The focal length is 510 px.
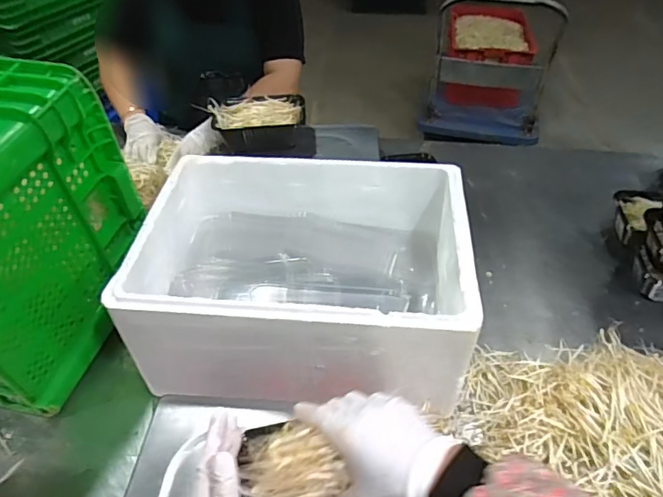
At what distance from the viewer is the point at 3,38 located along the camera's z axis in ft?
6.248

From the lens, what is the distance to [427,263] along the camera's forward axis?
2.770ft

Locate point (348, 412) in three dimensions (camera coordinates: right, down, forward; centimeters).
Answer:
(1.5, 14.2, 43.7)

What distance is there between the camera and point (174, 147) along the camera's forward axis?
114.7 centimetres

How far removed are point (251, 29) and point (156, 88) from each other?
0.891 feet

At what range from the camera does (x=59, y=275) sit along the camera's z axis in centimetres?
70.2

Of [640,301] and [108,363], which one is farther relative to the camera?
[640,301]

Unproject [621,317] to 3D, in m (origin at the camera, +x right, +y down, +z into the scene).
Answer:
(0.485, 0.116, 0.844)

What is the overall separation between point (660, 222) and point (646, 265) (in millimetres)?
80

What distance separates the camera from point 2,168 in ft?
1.844

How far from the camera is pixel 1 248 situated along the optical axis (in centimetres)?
60.1

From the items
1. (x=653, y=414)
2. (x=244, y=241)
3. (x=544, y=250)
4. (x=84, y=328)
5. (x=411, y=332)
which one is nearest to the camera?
(x=411, y=332)

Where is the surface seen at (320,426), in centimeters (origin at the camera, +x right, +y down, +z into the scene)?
(-0.9, 15.5, 44.0)

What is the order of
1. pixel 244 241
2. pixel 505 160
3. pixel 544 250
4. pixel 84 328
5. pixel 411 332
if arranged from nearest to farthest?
pixel 411 332, pixel 84 328, pixel 244 241, pixel 544 250, pixel 505 160

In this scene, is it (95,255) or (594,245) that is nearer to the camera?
(95,255)

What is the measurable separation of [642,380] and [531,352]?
151 mm

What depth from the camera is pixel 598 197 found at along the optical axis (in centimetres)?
104.9

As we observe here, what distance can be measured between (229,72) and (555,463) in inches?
40.41

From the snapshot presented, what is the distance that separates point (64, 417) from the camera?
0.725 m

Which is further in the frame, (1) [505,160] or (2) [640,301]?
(1) [505,160]

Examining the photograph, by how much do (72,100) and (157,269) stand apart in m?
0.246

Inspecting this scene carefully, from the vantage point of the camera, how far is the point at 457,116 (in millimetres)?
2532

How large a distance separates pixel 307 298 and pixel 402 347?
17.7cm
